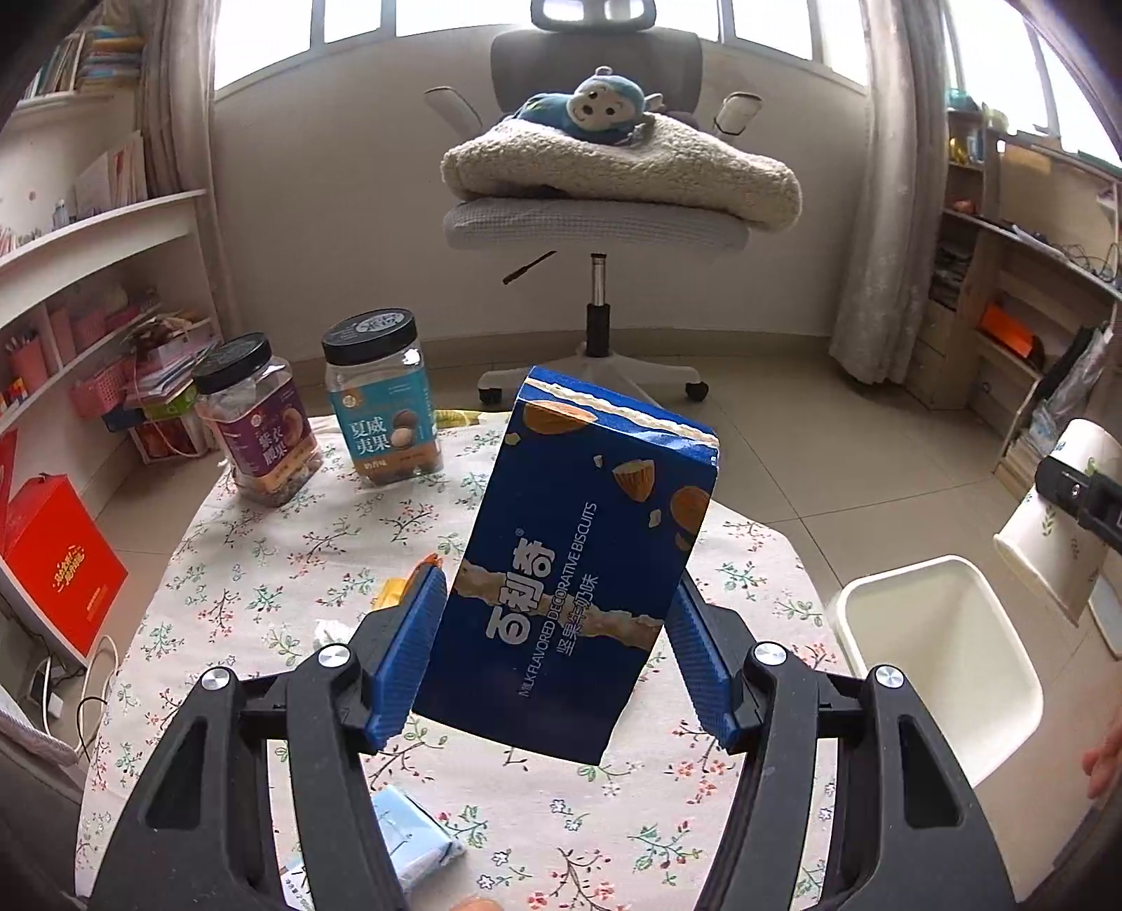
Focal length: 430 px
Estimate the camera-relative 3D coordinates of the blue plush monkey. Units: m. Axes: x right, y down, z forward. [0.066, -0.531, 0.477]
